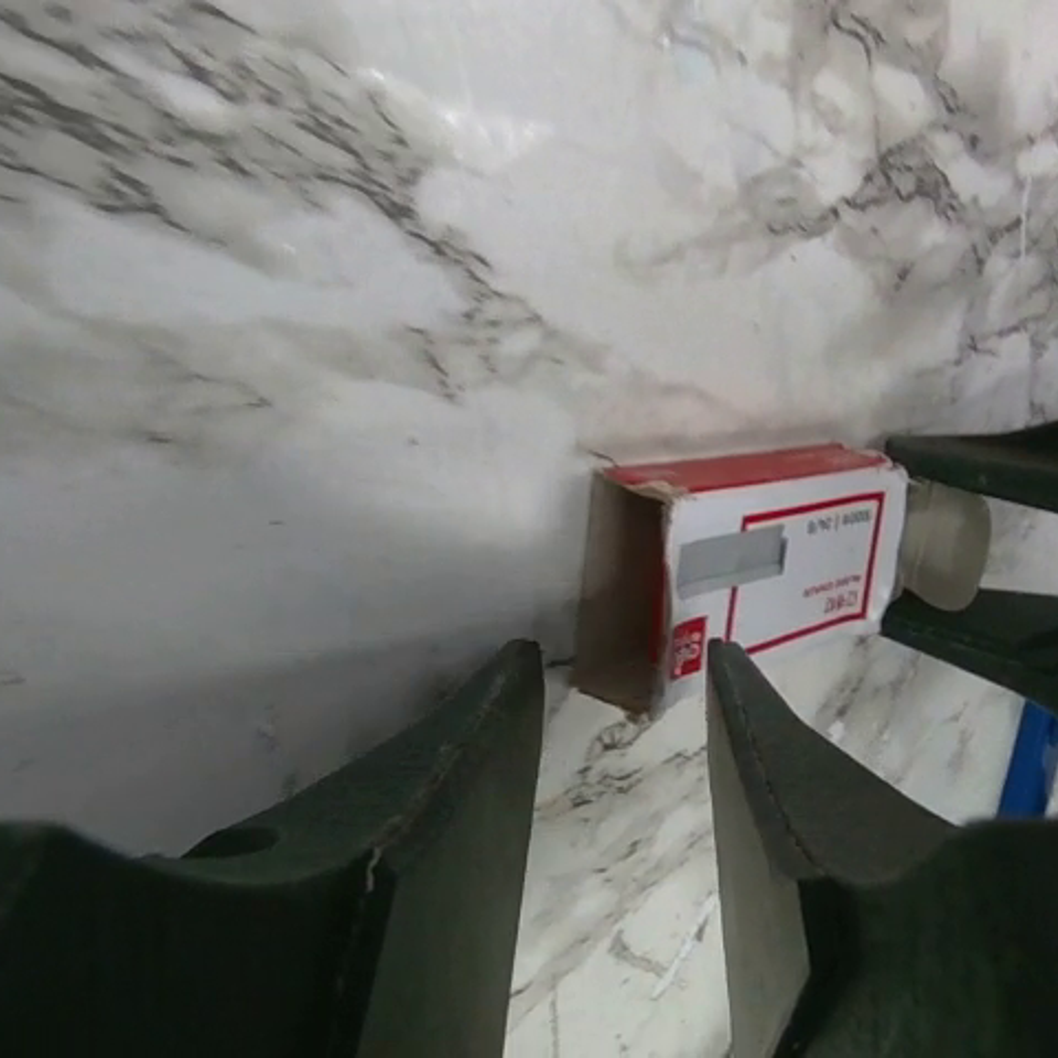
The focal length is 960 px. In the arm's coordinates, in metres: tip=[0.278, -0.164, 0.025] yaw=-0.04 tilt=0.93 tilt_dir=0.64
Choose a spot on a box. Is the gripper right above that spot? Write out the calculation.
Box: at (737, 541)
Going straight down, the gripper lands at: (573, 640)
Gap right in the picture ≈ 0.024 m
Gap up in the picture ≈ 0.014 m
Picture right, in the arm's axes = (cos(yaw), sin(yaw)) = (cos(-0.04), sin(-0.04)) = (0.999, -0.040)
Picture up, in the arm's axes = (-sin(yaw), cos(yaw)) = (0.040, 0.999)
Move = gap right × picture right + gap up × picture up = 0.024 × (0.999, -0.040) + 0.014 × (0.040, 0.999) = (0.025, 0.013) m
Goal = tip + move = (0.278, -0.164) + (0.025, 0.013) = (0.303, -0.151) m
Length of the move = √(0.025² + 0.013²) = 0.028 m
Lined up (within 0.02 m)? 0.028 ≥ 0.02, so no
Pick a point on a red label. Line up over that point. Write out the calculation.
Red label: at (686, 638)
Going straight down, the gripper lands at: (573, 640)
Gap right in the picture ≈ 0.012 m
Gap up in the picture ≈ 0.000 m
Picture right, in the arm's axes = (cos(yaw), sin(yaw)) = (cos(-0.04), sin(-0.04)) = (0.999, -0.040)
Picture up, in the arm's axes = (-sin(yaw), cos(yaw)) = (0.040, 0.999)
Move = gap right × picture right + gap up × picture up = 0.012 × (0.999, -0.040) + 0.000 × (0.040, 0.999) = (0.012, 0.000) m
Goal = tip + move = (0.278, -0.164) + (0.012, 0.000) = (0.290, -0.164) m
Length of the move = √(0.012² + 0.000²) = 0.012 m
Already lined up (within 0.02 m)? 0.012 < 0.02, so yes
